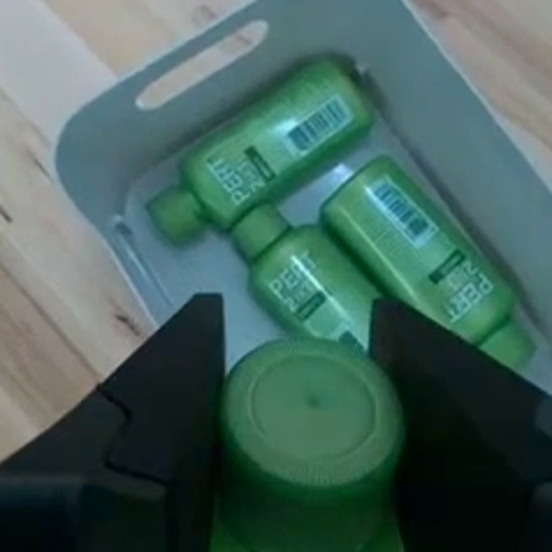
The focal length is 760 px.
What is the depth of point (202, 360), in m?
0.08
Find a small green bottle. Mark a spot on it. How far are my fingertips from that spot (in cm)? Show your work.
Where the fingertips would meet: at (304, 331), depth ≈ 10.9 cm
Small green bottle: at (409, 244), depth ≈ 29.9 cm
Forward = object depth - fingertip depth = 29.9 - 10.9 = 19.0 cm
Right of the fingertips ≈ 6.0 cm
Down from the fingertips ≈ -0.2 cm
Distance = √(forward² + right² + down²) = √(19.0² + 6.0² + (-0.2)²) = 19.9 cm
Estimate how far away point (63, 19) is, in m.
0.37
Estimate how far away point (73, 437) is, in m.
0.07
